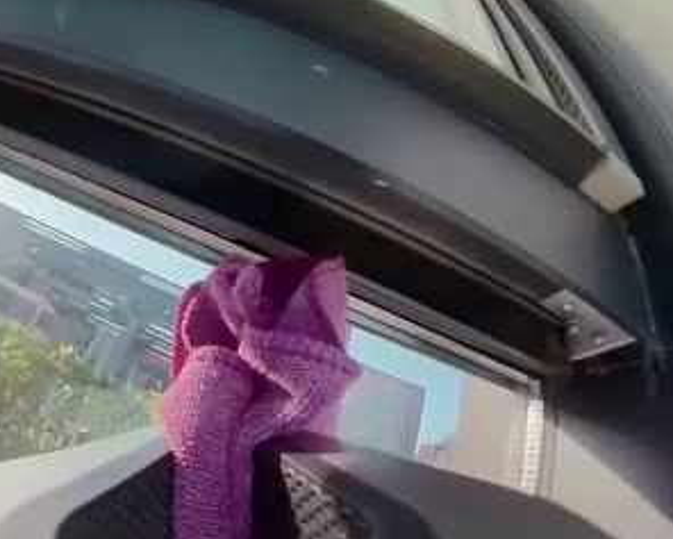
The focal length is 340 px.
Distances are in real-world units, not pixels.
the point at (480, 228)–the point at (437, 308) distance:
2.4 inches
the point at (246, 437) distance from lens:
3.5 inches
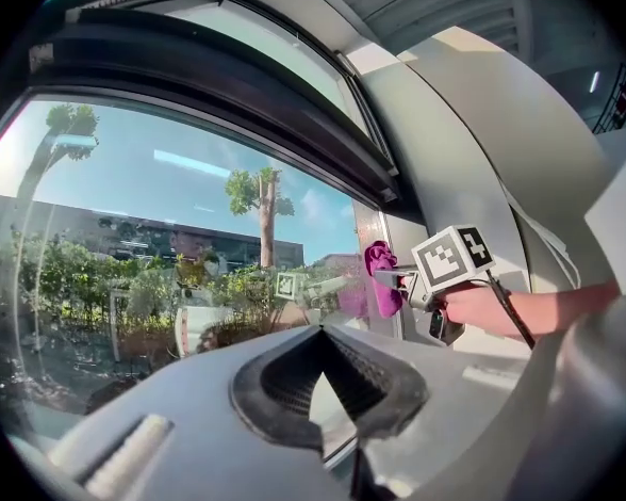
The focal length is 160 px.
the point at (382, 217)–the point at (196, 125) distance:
20.9 inches
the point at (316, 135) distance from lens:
10.4 inches
